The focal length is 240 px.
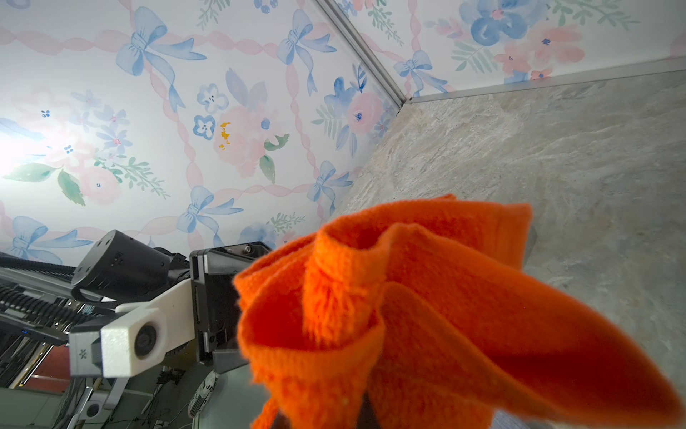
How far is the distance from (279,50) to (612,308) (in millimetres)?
825

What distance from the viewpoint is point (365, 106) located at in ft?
2.758

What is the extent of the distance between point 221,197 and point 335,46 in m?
0.560

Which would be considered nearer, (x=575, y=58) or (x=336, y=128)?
(x=575, y=58)

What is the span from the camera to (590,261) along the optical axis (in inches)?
12.05

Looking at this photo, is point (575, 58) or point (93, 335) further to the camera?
point (575, 58)

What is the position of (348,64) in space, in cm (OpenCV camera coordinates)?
(6.6, -45.7, 78.0)

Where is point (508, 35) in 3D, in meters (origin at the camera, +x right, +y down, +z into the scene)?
(0.356, -0.329, 0.470)

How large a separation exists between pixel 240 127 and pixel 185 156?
0.549ft

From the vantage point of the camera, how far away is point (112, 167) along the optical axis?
0.606m

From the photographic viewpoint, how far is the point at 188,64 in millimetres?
609

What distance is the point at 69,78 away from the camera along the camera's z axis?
1.731 feet

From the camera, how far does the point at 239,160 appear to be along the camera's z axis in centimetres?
71.8

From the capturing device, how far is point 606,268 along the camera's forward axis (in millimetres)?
293

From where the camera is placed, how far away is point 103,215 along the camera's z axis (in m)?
0.630

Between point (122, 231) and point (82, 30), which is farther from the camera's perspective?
point (122, 231)

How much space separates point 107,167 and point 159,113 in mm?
179
